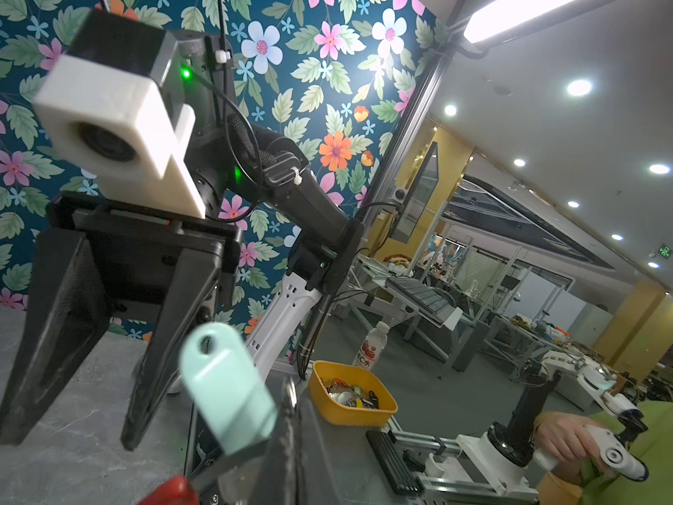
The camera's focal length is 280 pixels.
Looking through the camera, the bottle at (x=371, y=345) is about 94.4 cm away.
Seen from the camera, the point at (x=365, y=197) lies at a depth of 78.7 cm.
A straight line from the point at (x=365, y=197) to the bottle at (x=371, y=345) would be 45.5 cm long.
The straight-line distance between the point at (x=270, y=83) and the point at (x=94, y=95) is 63.2 cm.
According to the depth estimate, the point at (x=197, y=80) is 17.4 cm from the camera.
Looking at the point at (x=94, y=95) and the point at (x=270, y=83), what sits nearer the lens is the point at (x=94, y=95).
